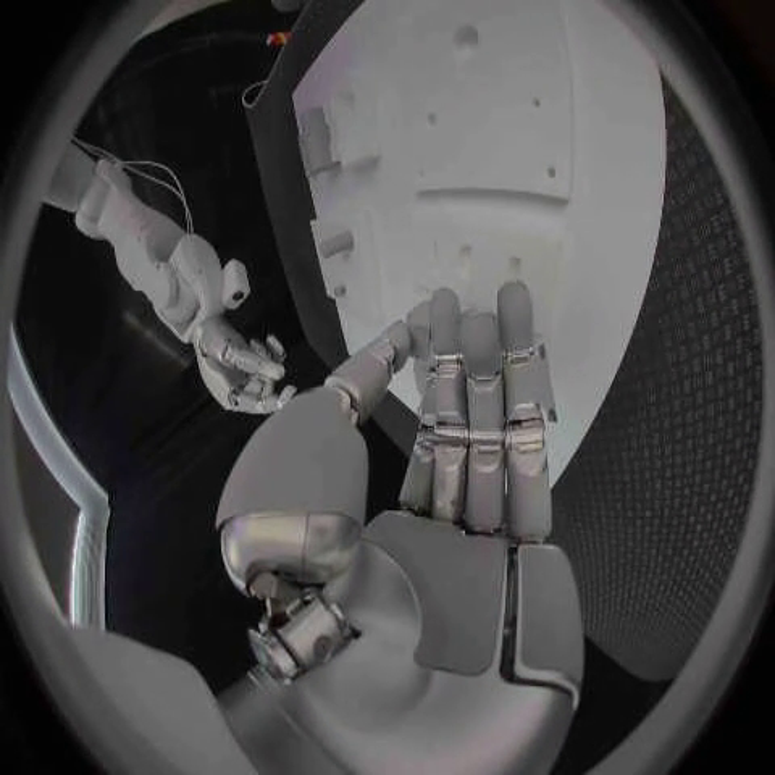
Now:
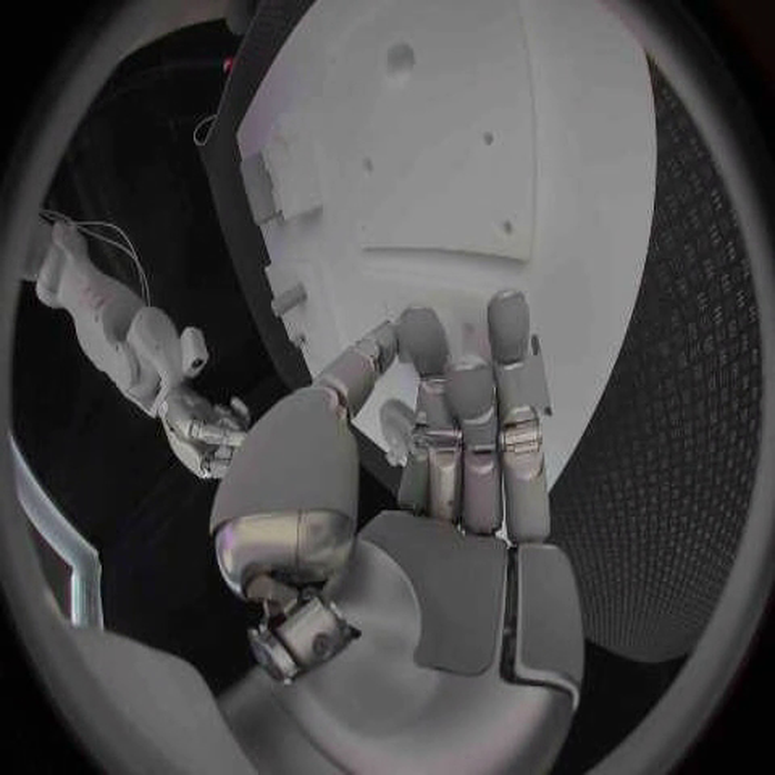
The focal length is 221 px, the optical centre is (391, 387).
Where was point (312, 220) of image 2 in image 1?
[367, 170]
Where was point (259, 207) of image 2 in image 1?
[312, 159]
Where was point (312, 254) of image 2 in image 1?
[363, 202]
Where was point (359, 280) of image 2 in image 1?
[410, 223]
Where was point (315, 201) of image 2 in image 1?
[374, 151]
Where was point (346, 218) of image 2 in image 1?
[403, 166]
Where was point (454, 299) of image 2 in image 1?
[502, 235]
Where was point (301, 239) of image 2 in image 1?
[353, 189]
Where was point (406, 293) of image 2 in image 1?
[456, 232]
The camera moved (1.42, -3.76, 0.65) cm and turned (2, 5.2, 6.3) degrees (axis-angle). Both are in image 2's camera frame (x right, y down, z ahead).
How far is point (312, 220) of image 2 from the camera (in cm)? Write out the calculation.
Same point in image 1: (367, 170)
Lens distortion: too large to triangulate
Estimated depth ≈ 16.7 cm
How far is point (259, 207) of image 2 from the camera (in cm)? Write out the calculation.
Same point in image 1: (312, 159)
Lens distortion: too large to triangulate
Estimated depth ≈ 16.6 cm
